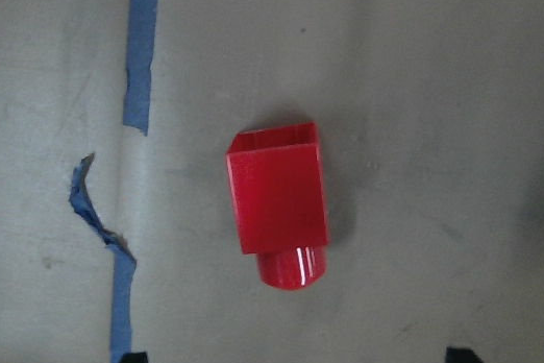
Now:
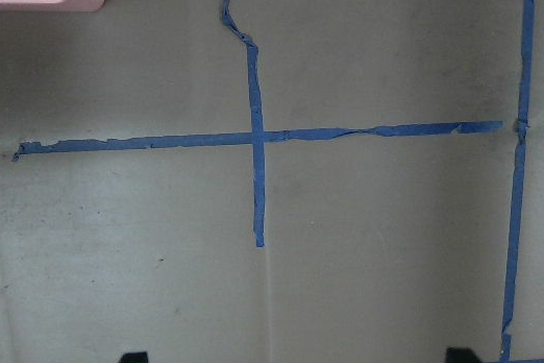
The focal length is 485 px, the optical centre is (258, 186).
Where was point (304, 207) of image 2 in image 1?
out of view
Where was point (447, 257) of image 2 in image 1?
out of view
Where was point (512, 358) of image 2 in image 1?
out of view
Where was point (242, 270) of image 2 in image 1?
out of view
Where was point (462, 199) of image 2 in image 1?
out of view
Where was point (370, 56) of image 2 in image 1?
[352, 319]
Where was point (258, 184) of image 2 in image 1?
out of view
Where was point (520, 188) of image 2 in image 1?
out of view
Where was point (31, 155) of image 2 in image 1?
out of view
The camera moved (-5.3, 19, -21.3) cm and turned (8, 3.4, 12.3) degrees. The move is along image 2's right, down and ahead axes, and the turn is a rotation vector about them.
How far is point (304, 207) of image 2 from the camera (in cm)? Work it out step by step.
Same point in image 1: out of view, so can't triangulate
Depth by eye: about 44.4 cm
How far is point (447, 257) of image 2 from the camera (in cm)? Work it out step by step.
Same point in image 1: out of view, so can't triangulate
Depth by eye: about 45.9 cm
